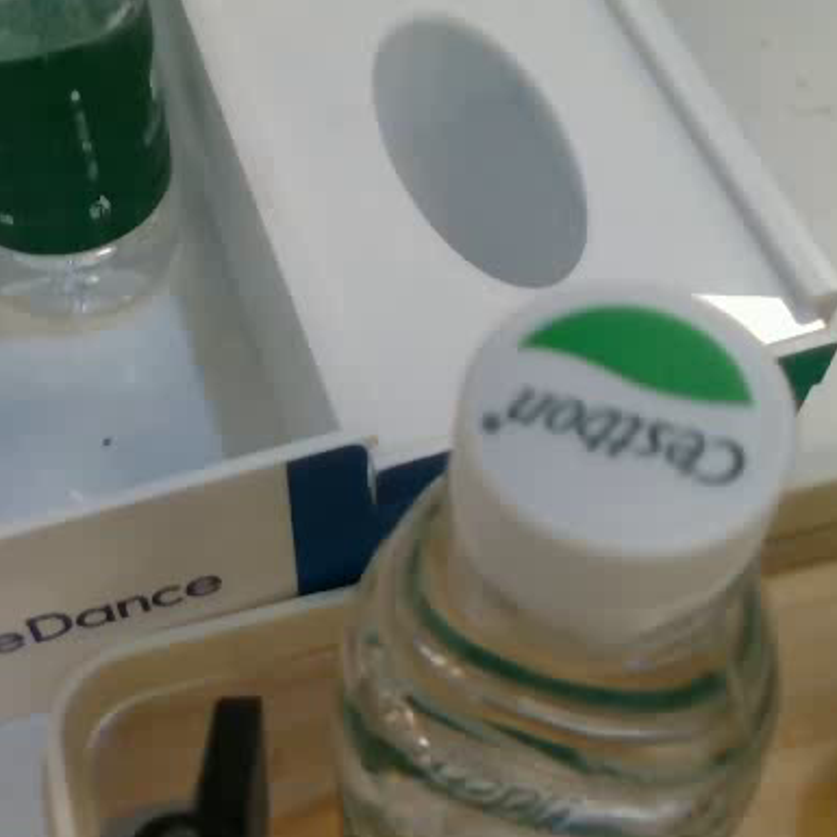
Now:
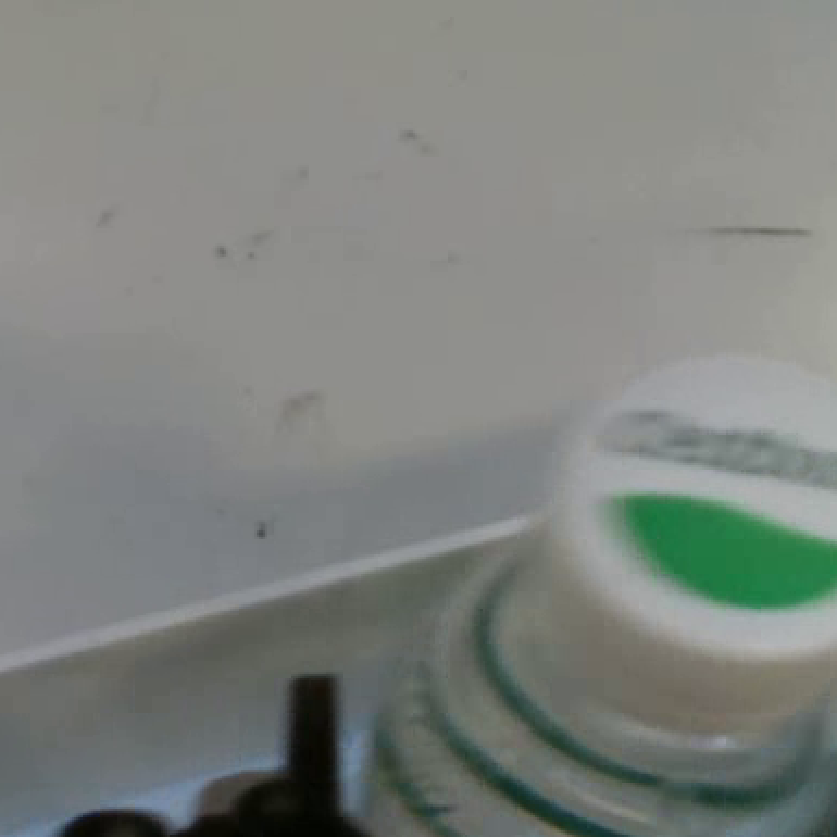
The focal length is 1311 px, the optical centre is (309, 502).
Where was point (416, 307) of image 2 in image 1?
out of view
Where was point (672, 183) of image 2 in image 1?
out of view
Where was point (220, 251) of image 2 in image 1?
out of view
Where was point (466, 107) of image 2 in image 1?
out of view
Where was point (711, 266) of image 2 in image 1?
out of view
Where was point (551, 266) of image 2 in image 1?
out of view
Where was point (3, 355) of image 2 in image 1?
out of view
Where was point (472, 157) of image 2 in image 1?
out of view
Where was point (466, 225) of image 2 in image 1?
out of view
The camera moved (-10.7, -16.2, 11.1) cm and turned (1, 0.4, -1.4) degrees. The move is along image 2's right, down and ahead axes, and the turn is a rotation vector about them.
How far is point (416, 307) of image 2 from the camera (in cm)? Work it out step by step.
In image 1: out of view, so can't triangulate
Estimated depth ≈ 36.6 cm
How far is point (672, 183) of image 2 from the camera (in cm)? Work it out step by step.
In image 1: out of view, so can't triangulate
Estimated depth ≈ 38.8 cm
